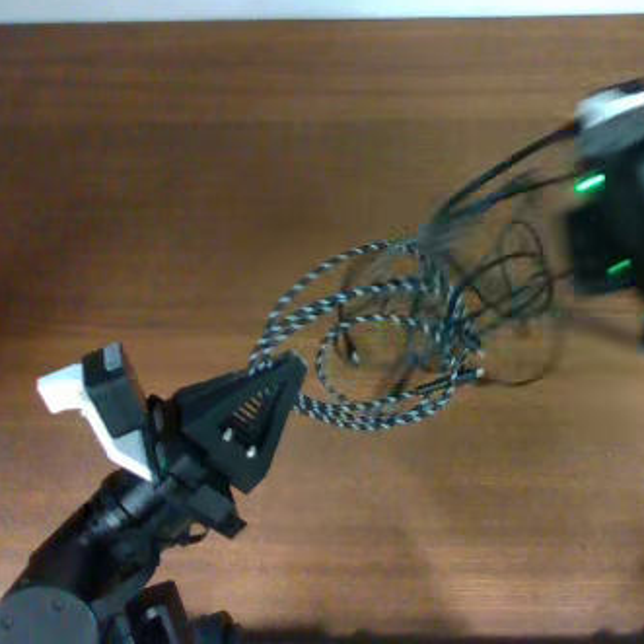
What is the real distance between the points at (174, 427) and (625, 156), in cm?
30.9
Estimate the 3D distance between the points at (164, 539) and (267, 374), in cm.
11.9
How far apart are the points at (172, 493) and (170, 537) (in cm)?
5.7
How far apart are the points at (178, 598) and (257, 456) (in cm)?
11.5
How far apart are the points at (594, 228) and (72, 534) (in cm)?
37.4
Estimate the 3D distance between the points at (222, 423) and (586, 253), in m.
0.257
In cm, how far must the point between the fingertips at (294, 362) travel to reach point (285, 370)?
0.9
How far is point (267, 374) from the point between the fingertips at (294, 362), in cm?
2.0
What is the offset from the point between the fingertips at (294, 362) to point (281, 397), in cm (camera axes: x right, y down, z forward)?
-0.8, 2.2, -0.3
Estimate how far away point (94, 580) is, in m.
0.489
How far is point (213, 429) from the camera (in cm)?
53.9
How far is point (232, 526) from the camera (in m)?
0.535
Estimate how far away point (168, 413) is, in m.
0.552
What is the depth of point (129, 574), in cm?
54.9
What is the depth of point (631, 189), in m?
0.450
